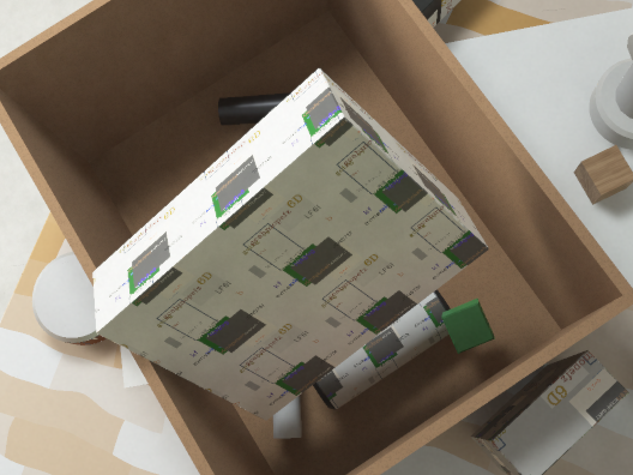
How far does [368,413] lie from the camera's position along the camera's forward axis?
76.5 centimetres

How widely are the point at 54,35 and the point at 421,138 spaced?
35.3cm

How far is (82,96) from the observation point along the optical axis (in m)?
0.727

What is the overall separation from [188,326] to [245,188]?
0.108 meters

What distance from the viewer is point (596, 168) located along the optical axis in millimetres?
758

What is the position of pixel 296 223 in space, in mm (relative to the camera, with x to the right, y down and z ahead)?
(-12, -9, 529)

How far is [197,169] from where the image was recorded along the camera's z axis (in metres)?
0.828

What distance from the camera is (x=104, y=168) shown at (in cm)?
83.7

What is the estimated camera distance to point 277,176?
1.645 feet

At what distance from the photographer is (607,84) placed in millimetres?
773

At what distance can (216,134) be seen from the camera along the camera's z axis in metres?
0.834

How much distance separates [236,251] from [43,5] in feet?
4.915

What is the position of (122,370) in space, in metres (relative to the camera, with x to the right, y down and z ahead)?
(-0.180, 0.123, 0.796)

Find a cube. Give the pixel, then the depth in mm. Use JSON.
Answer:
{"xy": [468, 325], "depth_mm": 692}

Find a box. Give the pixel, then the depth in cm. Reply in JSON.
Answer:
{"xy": [549, 416], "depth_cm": 58.8}
